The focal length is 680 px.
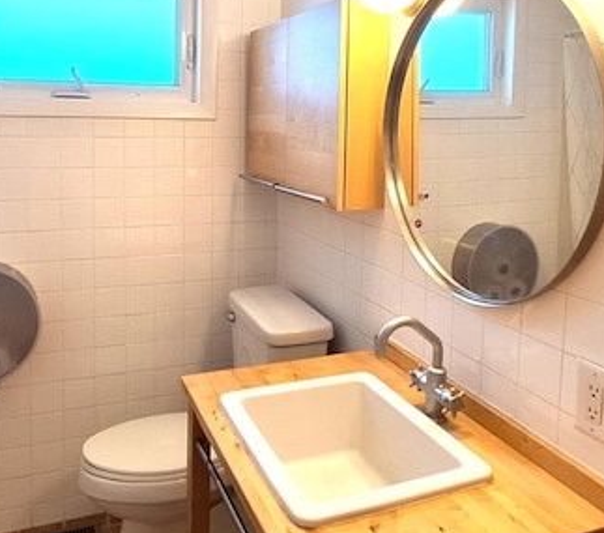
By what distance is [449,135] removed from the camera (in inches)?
59.5

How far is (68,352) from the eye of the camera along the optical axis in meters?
2.33

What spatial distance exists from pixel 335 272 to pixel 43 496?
4.26ft

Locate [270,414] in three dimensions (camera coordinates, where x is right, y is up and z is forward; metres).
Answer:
(-0.07, -0.32, 1.52)

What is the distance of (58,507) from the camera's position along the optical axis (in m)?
2.42

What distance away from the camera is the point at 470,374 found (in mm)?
1508

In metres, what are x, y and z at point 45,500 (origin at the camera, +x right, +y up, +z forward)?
(-0.89, -0.80, 2.40)

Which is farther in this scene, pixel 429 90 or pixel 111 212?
pixel 111 212

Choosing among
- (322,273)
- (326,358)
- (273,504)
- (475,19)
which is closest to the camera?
(273,504)

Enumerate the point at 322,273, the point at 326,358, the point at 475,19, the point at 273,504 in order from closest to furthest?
1. the point at 273,504
2. the point at 475,19
3. the point at 326,358
4. the point at 322,273

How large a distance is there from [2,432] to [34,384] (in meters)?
0.19

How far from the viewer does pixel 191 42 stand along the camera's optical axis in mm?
2324

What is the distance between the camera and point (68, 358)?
234cm

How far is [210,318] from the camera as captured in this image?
2509 millimetres

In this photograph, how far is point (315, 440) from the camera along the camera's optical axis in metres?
1.57

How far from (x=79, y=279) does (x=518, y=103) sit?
5.16ft

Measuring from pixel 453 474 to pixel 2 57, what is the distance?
6.08ft

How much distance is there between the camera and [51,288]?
2262mm

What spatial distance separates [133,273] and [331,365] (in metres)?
0.95

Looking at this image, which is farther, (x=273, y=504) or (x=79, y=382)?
(x=79, y=382)

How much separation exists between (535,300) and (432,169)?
41 centimetres

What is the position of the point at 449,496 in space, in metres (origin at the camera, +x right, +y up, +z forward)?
(0.25, -0.39, 1.20)

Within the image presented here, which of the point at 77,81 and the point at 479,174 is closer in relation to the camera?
the point at 479,174
